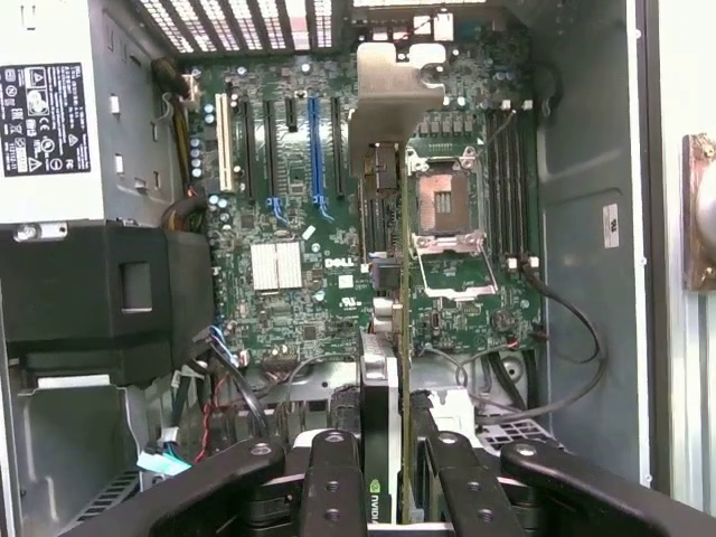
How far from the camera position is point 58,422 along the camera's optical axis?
31.1cm

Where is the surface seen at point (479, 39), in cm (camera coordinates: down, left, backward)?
(-21.9, -11.4, -40.8)

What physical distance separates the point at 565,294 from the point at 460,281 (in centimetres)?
9.1

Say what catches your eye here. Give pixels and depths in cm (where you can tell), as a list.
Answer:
- motherboard (292, 201): 40.7 cm
- gpu (383, 281)

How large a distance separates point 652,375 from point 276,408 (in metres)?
0.267

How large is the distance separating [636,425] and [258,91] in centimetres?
39.8

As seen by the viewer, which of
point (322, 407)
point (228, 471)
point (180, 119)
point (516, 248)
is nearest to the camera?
point (228, 471)

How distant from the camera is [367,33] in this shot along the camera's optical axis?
1.291ft

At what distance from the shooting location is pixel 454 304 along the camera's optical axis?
416 millimetres

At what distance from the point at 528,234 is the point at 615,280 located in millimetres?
118

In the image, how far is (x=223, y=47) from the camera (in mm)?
381

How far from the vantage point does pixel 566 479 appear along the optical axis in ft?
0.293

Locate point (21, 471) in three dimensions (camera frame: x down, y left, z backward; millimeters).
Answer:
(126, 213, -278)

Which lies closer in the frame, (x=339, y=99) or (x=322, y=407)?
(x=322, y=407)

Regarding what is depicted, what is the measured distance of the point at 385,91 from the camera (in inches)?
4.54

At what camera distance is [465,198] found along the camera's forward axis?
1.346 ft

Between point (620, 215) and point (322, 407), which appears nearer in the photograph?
point (620, 215)

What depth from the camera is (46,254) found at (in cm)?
25.7
